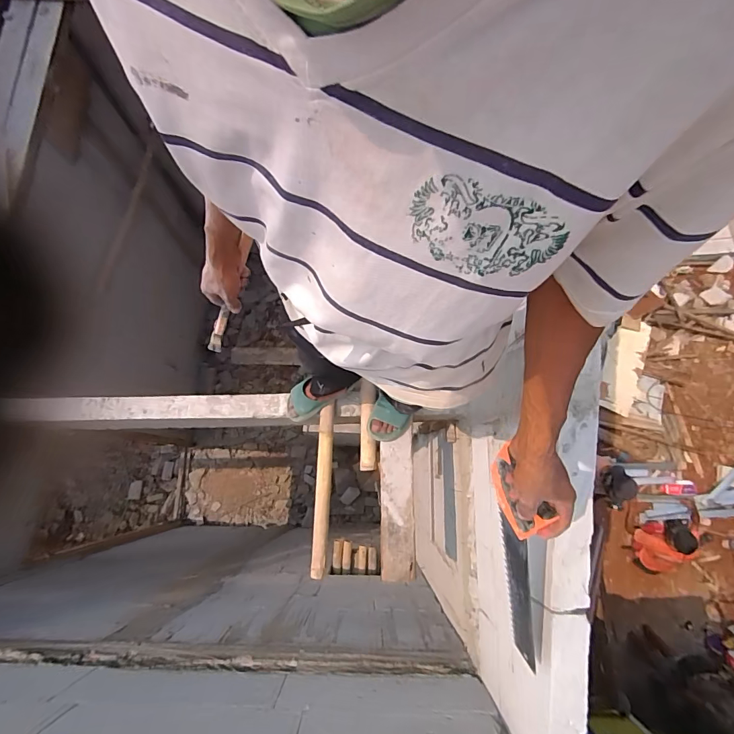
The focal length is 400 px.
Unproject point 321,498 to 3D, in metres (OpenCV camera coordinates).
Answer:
(-0.159, 0.460, 1.417)

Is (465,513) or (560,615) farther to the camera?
(465,513)

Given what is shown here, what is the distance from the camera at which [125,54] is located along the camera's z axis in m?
0.238

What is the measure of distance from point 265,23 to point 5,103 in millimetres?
2725

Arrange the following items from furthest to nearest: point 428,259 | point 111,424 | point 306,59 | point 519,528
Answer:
point 111,424, point 519,528, point 428,259, point 306,59

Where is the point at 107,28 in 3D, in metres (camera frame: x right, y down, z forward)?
(-0.148, -0.192, 0.230)

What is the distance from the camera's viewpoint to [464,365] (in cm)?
51.8

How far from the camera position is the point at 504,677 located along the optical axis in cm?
108.8

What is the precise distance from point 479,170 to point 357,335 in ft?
0.652

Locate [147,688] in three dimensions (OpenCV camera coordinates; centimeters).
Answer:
(-64.9, 95.1, 119.6)

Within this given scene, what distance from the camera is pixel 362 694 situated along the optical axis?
117.3cm

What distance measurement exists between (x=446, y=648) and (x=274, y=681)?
0.649m

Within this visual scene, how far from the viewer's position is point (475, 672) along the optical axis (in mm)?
1314

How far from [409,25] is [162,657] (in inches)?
70.28

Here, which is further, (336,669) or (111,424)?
(111,424)

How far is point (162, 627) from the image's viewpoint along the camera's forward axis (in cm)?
165.3

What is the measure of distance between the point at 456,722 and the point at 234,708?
23.22 inches

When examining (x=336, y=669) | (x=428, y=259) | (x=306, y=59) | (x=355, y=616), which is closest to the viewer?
(x=306, y=59)

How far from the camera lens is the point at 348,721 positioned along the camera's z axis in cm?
104.5

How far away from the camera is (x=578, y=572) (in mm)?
804

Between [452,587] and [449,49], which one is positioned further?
[452,587]

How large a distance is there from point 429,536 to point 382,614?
529 millimetres

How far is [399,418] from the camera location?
4.568 feet
